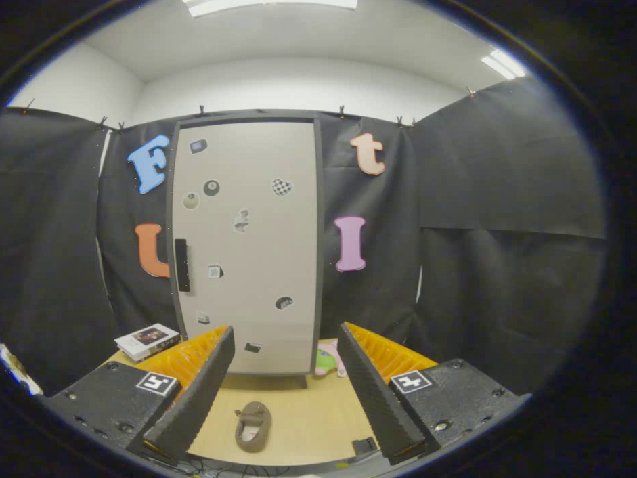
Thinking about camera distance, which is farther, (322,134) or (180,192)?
(322,134)

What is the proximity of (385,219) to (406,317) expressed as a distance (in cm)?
65.1

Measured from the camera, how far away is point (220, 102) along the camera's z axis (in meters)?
1.00

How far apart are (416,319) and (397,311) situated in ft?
0.53

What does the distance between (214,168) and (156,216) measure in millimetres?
778

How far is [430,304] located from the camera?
0.96 m

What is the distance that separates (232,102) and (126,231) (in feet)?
3.64

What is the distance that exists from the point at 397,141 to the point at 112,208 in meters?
1.79

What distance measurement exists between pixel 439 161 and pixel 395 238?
0.54 m

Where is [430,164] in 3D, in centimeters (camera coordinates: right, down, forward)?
(58.6, -42.0, 93.5)

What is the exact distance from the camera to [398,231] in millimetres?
1168

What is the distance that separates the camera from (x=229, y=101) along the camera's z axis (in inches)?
39.75

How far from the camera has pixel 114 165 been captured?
82.6 centimetres

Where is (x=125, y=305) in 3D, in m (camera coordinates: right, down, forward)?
(-1.117, 0.465, 0.847)

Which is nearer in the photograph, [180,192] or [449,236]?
[180,192]

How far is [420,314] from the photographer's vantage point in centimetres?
102.0

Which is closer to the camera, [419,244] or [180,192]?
[180,192]

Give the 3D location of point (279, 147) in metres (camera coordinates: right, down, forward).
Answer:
(-0.089, -0.264, 0.495)

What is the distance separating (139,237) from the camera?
2.959ft

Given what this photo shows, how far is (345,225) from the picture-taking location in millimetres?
1148

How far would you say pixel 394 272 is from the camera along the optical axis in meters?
1.19
